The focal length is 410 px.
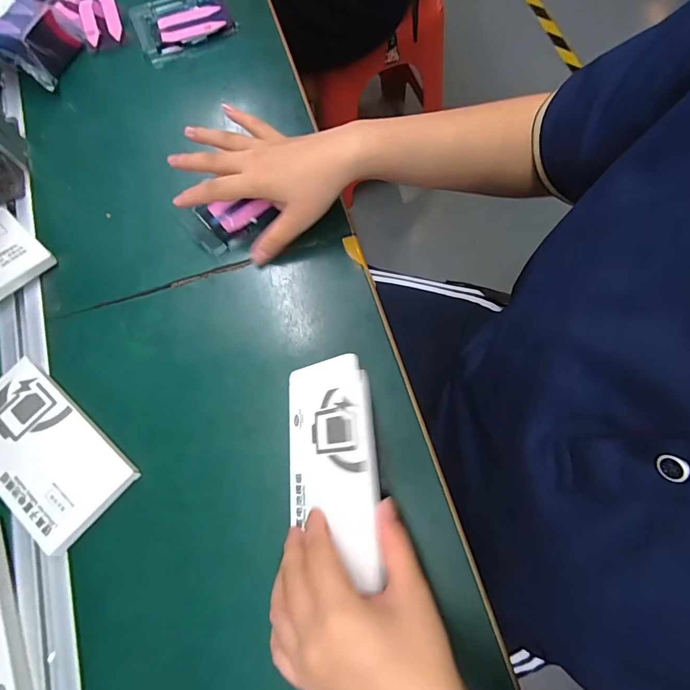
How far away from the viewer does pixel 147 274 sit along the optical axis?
1.302ft

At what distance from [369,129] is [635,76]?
185mm

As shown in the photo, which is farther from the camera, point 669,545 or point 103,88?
point 103,88

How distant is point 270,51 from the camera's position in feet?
1.534

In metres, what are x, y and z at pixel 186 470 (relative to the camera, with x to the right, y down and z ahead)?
(-0.130, 0.103, 0.341)

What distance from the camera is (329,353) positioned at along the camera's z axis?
0.367 metres

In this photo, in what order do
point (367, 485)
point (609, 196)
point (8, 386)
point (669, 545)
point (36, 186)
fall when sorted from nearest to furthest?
1. point (669, 545)
2. point (609, 196)
3. point (367, 485)
4. point (8, 386)
5. point (36, 186)

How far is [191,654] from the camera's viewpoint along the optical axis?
30.7 centimetres

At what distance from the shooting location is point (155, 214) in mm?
408

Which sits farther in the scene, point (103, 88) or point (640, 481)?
point (103, 88)

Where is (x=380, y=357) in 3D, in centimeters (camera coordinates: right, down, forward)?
(3.3, 1.1, 36.8)

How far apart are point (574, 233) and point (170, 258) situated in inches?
13.56

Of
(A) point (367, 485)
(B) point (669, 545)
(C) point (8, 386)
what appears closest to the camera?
(B) point (669, 545)

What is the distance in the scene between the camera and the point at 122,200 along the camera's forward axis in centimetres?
42.0

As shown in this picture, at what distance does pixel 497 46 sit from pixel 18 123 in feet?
5.556

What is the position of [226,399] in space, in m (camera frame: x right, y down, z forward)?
(-0.102, 0.047, 0.359)

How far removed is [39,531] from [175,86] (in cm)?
45.8

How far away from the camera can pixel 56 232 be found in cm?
41.2

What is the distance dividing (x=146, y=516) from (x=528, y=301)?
32.9 centimetres

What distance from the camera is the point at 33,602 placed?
0.316 m

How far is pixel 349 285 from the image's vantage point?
389 millimetres

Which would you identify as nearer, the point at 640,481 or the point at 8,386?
the point at 640,481

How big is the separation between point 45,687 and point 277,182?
420 mm
